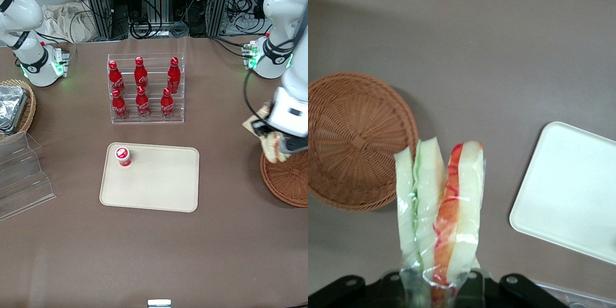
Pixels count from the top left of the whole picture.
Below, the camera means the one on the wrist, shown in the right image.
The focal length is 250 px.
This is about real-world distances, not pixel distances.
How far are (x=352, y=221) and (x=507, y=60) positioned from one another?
519mm

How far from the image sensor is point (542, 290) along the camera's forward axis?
0.334ft

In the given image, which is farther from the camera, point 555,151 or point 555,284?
point 555,284

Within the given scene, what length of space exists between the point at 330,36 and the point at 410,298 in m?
0.621

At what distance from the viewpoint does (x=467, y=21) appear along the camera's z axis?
531mm

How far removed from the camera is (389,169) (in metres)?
0.569

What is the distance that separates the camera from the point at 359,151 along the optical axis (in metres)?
0.571

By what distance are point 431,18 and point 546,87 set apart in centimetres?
28.8

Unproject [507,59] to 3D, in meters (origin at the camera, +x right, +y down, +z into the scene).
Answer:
(0.099, -0.202, 0.532)

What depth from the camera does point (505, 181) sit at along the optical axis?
0.564 m

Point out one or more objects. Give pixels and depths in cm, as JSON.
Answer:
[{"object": "basket", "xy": [348, 137], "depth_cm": 57.0}]

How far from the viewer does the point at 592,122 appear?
0.529 m

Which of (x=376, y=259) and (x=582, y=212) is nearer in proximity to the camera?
(x=582, y=212)

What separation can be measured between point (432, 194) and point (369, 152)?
1.593ft

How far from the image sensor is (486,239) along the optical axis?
1.917 ft

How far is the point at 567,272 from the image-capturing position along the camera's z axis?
57.4 centimetres

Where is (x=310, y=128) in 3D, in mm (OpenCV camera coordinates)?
(-338, -56, 571)
